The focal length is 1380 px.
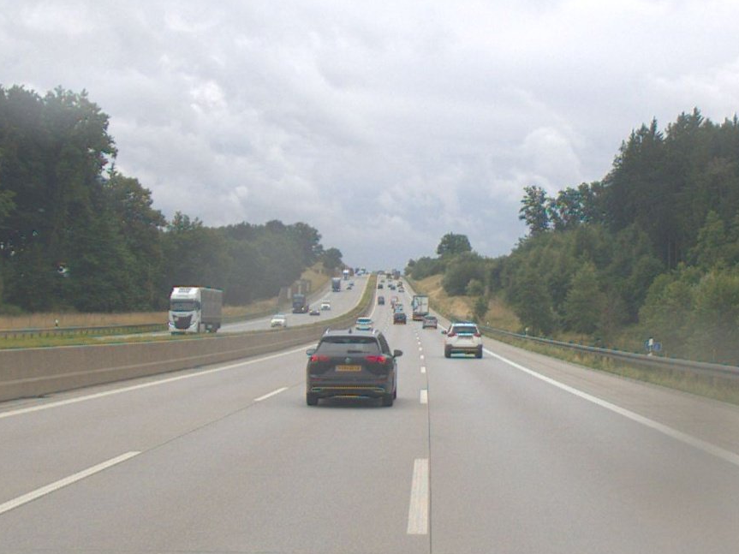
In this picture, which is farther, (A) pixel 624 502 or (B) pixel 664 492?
(B) pixel 664 492

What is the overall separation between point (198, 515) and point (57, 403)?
53.5 feet

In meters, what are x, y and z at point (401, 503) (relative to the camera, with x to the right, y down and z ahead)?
(0.28, 1.91, 12.14)

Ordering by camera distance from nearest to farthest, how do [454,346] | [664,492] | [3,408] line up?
[664,492]
[3,408]
[454,346]

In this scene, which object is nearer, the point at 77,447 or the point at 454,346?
the point at 77,447

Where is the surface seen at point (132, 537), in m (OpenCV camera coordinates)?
(-1.71, 1.80, 10.05)

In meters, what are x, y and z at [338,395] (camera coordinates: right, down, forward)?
(-0.54, 2.01, 24.72)

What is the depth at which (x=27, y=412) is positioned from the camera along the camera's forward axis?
80.3 ft

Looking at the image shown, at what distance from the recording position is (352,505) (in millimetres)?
12046

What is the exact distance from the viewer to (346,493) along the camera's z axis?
12866 mm

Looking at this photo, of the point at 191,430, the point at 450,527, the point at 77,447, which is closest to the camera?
the point at 450,527

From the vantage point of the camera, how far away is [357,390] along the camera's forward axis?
2473cm

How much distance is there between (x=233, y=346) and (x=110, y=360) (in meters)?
24.2

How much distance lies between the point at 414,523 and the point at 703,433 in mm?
10759

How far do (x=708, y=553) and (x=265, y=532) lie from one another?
3312mm

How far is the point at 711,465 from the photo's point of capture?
1586 cm

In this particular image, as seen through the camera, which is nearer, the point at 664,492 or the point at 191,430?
the point at 664,492

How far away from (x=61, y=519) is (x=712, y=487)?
646cm

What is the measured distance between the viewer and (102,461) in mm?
15924

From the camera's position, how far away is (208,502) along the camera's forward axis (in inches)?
476

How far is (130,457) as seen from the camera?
53.6ft

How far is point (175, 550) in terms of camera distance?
31.1 ft

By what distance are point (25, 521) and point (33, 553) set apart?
1630 mm
